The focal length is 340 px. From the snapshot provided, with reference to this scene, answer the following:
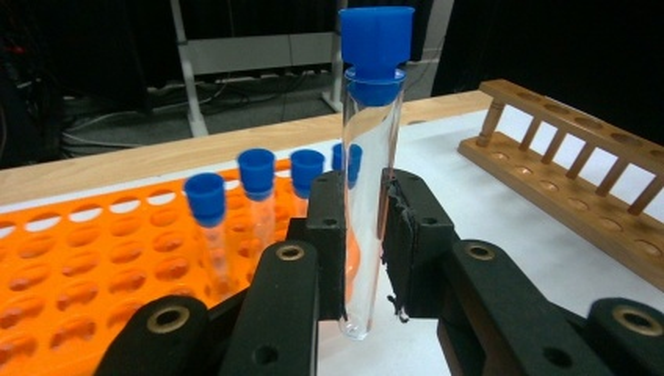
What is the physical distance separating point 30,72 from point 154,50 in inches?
22.00

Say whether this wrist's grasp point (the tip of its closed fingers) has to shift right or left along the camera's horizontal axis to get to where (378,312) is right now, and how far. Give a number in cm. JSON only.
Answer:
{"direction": "right", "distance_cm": 2.1}

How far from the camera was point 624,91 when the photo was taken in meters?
0.909

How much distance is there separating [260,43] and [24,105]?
0.924m

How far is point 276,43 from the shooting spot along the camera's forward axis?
1619mm

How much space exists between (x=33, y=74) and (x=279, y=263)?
5.992ft

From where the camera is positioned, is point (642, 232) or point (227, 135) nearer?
point (642, 232)

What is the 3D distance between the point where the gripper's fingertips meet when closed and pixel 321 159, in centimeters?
5.0

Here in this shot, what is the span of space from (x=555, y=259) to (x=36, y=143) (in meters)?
1.526

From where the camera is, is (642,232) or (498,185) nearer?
(642,232)

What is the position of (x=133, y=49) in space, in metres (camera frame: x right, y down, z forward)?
(-0.765, -0.538, 1.301)

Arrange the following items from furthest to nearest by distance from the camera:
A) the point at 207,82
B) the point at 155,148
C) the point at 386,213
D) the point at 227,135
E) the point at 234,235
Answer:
the point at 207,82 → the point at 227,135 → the point at 155,148 → the point at 234,235 → the point at 386,213

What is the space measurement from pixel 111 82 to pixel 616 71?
179.7 centimetres

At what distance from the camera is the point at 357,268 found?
0.092m

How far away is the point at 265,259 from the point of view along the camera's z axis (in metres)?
0.068

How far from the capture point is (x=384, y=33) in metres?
0.061

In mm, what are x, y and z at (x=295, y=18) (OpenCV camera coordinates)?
(-209, -965, 1915)

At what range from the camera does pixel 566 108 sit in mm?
313

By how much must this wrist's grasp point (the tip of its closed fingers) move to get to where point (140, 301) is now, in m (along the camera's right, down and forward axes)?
(-0.107, 0.050, 0.058)

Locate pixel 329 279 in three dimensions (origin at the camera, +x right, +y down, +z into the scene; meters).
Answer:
(-0.001, 0.022, 0.081)

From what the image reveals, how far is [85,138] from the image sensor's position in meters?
1.504

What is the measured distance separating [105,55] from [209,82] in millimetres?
674

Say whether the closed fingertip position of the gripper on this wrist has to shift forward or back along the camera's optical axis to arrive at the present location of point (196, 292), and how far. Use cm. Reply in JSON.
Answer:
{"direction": "forward", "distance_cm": 6.3}

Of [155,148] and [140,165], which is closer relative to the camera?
[140,165]

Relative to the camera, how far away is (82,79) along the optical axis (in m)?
1.511

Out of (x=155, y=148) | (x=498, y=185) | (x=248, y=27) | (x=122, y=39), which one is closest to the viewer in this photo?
(x=498, y=185)

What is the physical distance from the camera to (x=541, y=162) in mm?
370
